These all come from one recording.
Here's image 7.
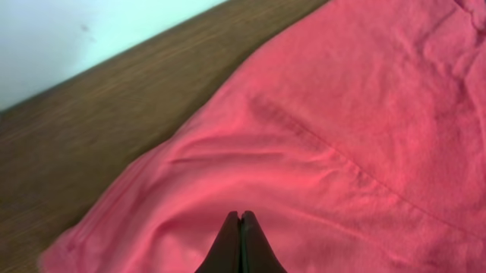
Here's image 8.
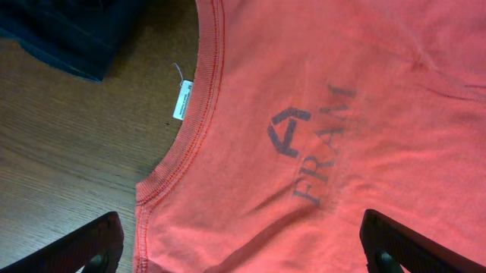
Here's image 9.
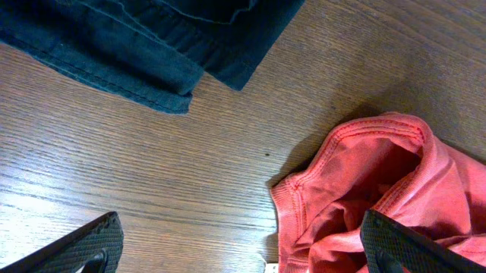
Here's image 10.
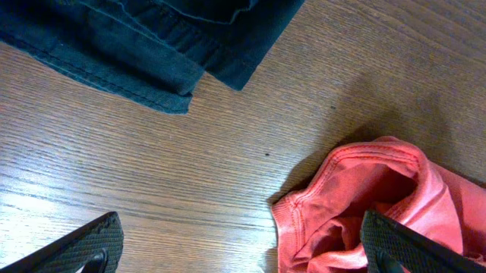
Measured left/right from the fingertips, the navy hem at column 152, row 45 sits 0.037 m to the left.
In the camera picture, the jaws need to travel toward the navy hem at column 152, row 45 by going up.
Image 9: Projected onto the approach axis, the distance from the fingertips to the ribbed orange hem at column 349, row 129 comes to 0.076 m.
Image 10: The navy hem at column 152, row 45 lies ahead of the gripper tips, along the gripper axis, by 0.035 m.
